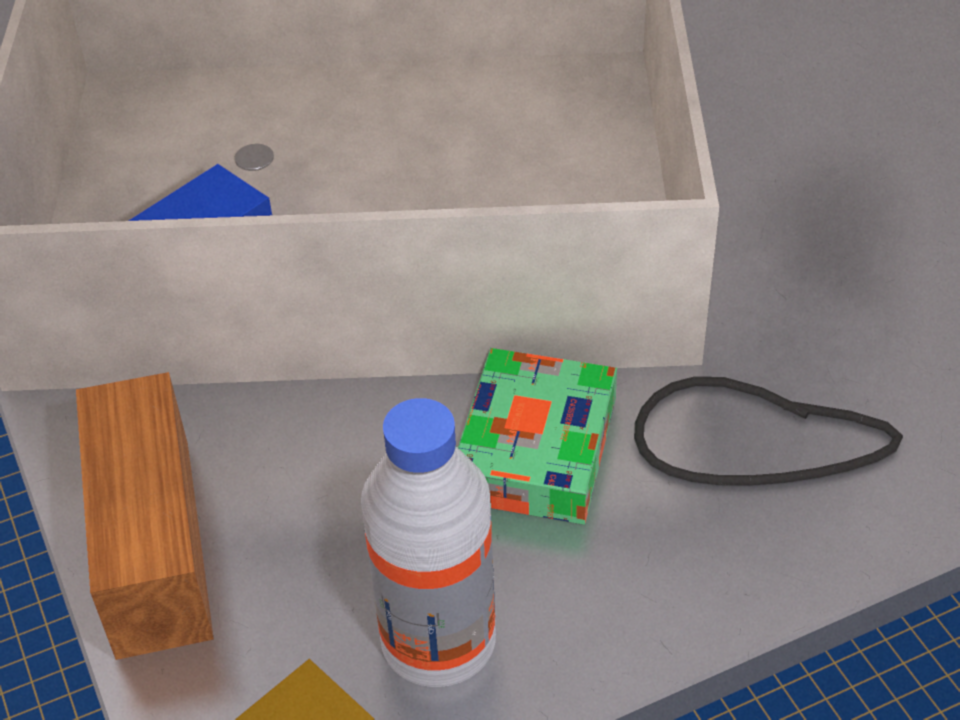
The bottle seen at x=430, y=549 appears at a camera distance of 0.670 m.
Looking through the camera, the block seen at x=141, y=517 is about 0.754 m away.
Seen from the camera, pixel x=183, y=153 lies at a depth of 1.026 m.
Along the camera's viewing axis, the coin seen at x=254, y=157 is 1.018 m out.
The box seen at x=540, y=432 is at a depth of 0.822 m.
Pixel x=100, y=211 is at a depth of 0.989 m.
In the comparison between pixel x=27, y=304 and pixel x=181, y=19, the closer to the camera is pixel x=27, y=304.
Of the pair pixel x=1, y=527 and pixel x=603, y=676, the one farther out is pixel x=1, y=527.
